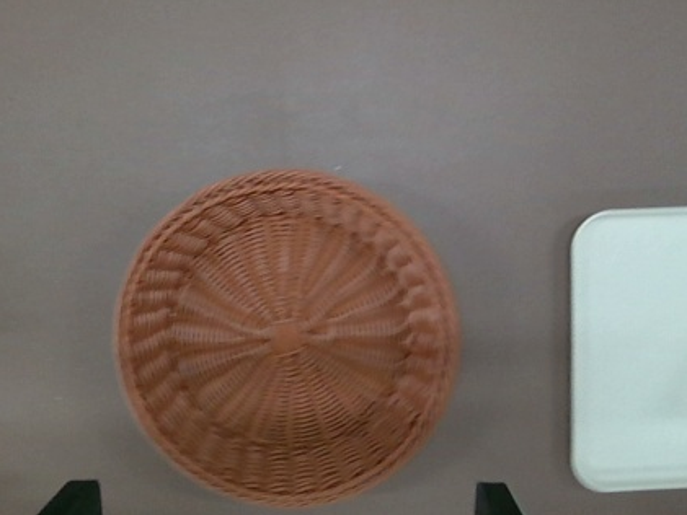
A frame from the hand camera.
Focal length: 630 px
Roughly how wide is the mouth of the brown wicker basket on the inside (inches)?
roughly 10.7 inches

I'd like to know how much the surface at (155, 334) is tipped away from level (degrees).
roughly 55°

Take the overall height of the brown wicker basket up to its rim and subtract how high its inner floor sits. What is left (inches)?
roughly 1.9 inches

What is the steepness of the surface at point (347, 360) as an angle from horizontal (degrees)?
roughly 1°

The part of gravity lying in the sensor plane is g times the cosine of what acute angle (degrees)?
roughly 87°

